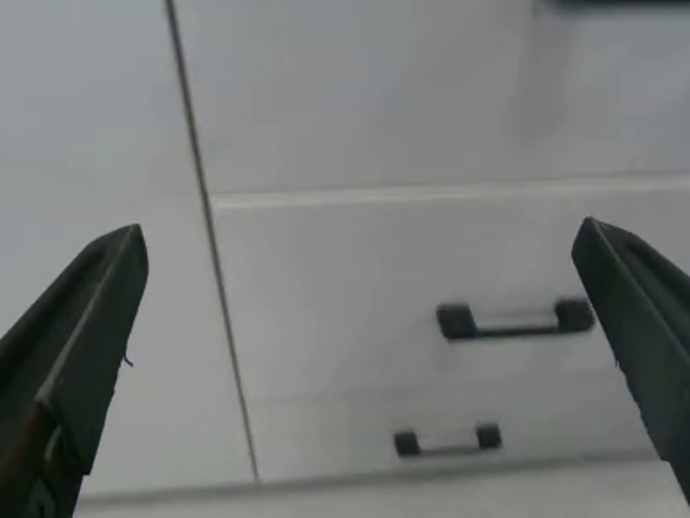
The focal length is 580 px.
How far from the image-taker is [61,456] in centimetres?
8.1

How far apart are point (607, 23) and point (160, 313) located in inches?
10.91

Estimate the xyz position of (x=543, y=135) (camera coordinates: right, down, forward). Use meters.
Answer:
(0.095, -0.059, 0.281)

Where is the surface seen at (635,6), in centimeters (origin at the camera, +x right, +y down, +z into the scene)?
(10.7, -9.4, 21.6)

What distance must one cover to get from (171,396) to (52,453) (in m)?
0.37

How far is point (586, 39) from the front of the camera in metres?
0.24

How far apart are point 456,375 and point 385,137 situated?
10.11 inches

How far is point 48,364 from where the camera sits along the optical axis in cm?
8.4

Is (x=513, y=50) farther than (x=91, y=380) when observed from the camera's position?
Yes

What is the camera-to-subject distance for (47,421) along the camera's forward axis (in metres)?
0.08

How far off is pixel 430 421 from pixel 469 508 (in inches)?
9.82

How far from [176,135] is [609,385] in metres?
0.45

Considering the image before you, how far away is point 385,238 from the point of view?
319 mm

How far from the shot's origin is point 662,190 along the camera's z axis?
325mm

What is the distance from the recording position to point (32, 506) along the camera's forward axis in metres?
0.07

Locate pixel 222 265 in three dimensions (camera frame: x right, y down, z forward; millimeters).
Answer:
(-69, 3, 318)

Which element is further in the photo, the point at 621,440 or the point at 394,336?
the point at 621,440

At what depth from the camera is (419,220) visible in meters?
0.31

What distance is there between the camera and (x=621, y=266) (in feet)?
0.36

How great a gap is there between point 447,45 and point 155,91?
121 millimetres

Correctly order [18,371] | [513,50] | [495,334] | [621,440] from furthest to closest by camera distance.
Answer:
[621,440]
[495,334]
[513,50]
[18,371]

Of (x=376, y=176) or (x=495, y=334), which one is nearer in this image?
(x=376, y=176)

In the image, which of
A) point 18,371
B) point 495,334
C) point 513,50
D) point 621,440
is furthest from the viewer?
point 621,440
